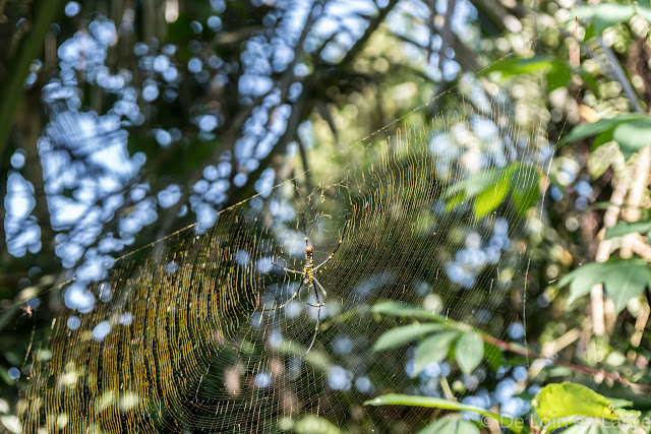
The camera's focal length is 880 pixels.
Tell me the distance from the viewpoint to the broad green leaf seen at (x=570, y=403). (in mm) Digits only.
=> 806
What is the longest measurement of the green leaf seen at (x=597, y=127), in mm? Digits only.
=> 91
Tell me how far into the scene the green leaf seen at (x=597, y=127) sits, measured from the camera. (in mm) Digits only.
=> 861
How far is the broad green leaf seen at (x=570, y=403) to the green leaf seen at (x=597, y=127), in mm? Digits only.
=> 268
